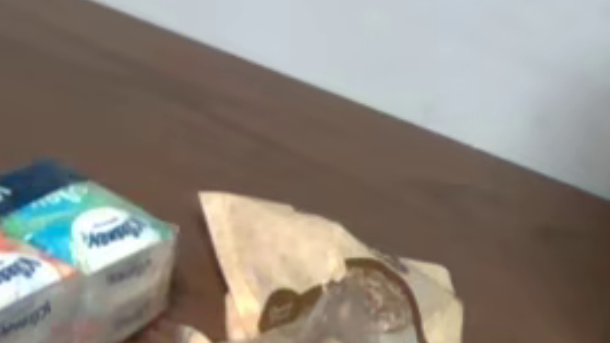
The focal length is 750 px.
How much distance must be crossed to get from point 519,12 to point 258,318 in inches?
13.40

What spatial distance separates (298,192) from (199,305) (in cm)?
13.4

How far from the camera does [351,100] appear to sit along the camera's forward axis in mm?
636

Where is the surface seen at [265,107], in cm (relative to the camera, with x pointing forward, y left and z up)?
(58.2, 2.6, 4.8)

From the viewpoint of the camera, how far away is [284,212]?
36.6cm

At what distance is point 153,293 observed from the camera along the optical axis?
340 mm

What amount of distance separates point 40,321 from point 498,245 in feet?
0.991

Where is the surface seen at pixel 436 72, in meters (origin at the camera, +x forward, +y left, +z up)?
(0.602, -0.107, 0.080)

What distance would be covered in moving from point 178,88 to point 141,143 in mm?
91

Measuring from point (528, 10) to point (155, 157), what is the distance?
0.960ft

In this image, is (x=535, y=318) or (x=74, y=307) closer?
(x=74, y=307)

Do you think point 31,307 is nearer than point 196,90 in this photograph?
Yes

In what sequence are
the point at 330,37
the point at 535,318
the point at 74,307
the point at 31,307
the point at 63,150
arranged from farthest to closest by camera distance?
the point at 330,37, the point at 63,150, the point at 535,318, the point at 74,307, the point at 31,307

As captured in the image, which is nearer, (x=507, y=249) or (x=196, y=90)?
(x=507, y=249)

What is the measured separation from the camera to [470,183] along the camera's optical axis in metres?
0.561

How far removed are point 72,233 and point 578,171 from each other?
427 mm

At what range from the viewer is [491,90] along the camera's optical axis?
1.946 ft

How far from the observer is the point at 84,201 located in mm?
328

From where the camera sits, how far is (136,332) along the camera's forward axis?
1.141ft

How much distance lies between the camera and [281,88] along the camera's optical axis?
619 mm

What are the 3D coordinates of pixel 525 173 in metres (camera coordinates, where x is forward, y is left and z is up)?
(0.599, -0.182, -0.001)

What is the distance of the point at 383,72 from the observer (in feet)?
2.025

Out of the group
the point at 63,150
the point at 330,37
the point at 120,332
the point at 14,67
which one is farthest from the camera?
the point at 330,37
